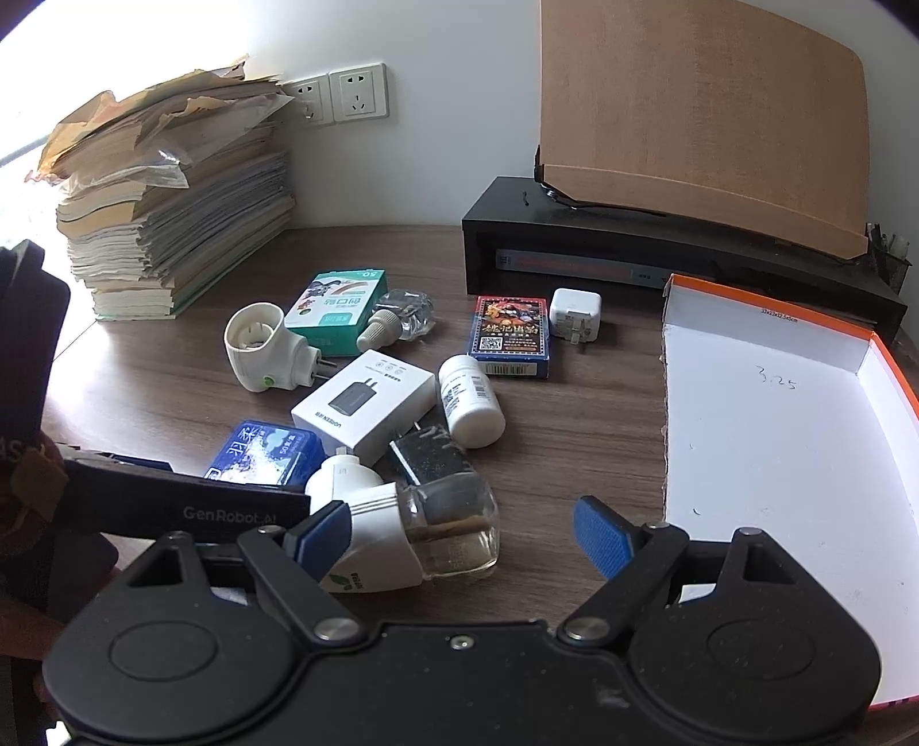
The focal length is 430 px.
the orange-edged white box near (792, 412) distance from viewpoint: 25.9 cm
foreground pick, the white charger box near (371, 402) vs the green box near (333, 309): The white charger box
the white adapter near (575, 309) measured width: 4.1 cm
